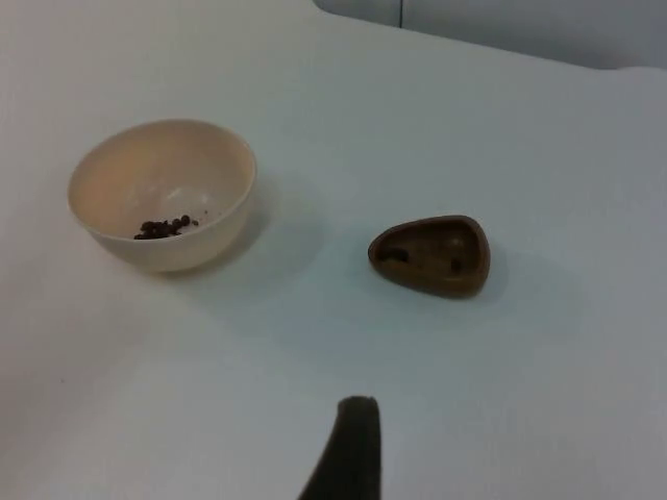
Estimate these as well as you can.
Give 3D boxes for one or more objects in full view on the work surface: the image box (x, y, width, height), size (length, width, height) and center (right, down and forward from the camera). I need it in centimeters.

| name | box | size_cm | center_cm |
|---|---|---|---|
| brown wooden bowl | [368, 216, 122, 82] | [9.2, 6.9, 2.4] | [7.6, 0.6, 50.5] |

